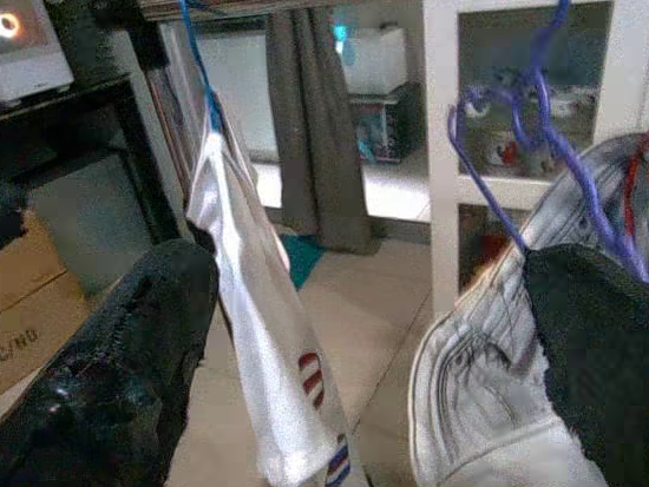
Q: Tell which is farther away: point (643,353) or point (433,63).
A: point (433,63)
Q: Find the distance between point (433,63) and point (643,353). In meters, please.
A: 0.893
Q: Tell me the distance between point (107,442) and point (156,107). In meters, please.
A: 0.410
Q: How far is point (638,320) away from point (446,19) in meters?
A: 0.873
